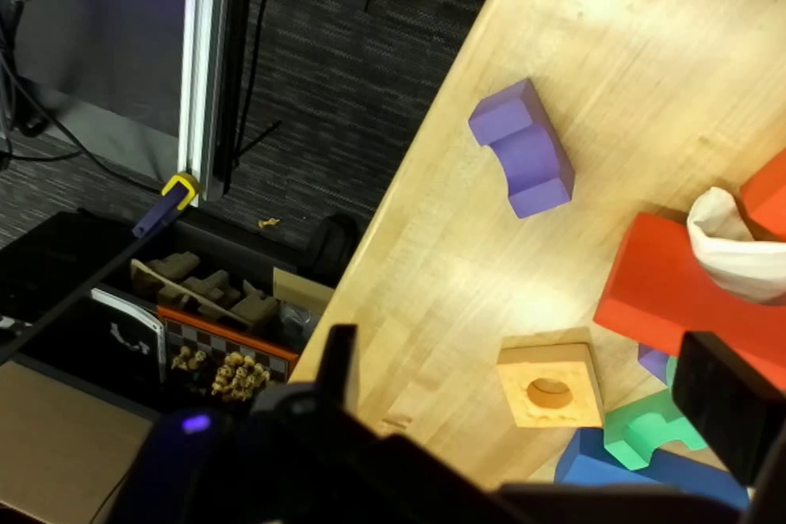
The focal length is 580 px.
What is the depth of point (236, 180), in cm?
172.2
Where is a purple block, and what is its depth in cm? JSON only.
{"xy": [527, 151], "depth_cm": 37.8}
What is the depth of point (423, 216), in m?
0.458
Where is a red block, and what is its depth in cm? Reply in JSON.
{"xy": [721, 305], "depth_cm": 35.6}
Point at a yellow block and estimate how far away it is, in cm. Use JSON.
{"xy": [538, 369], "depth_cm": 49.5}
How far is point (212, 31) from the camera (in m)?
0.498
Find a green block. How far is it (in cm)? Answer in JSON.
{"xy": [649, 428], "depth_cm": 49.4}
